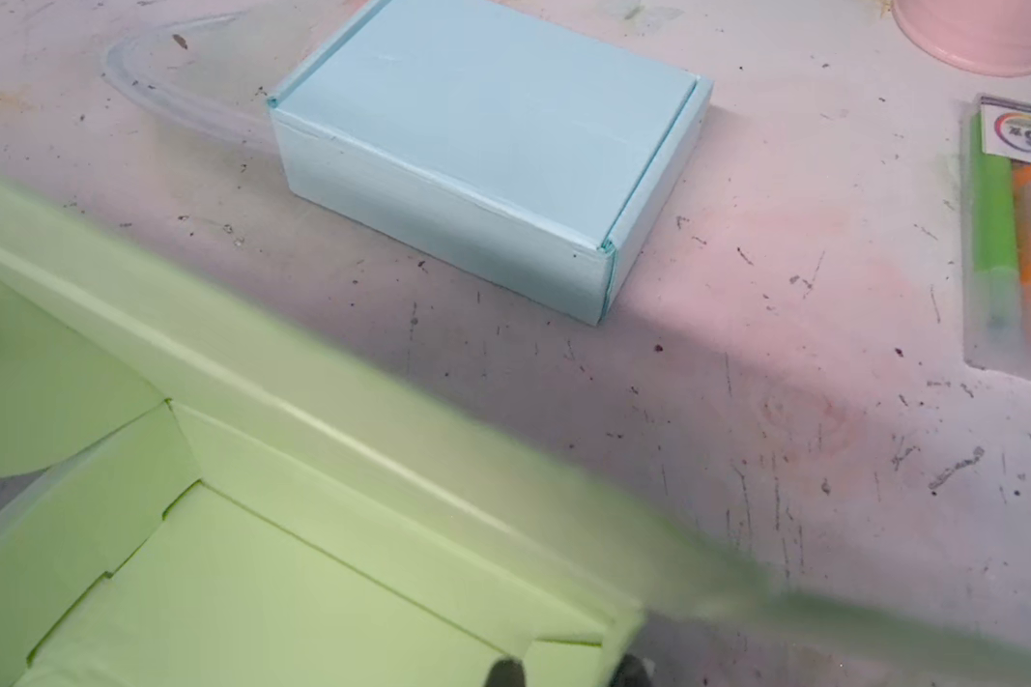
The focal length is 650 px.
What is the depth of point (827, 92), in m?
0.344
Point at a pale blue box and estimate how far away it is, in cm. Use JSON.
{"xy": [473, 128], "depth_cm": 25.7}
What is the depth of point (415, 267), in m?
0.273
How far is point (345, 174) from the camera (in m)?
0.265
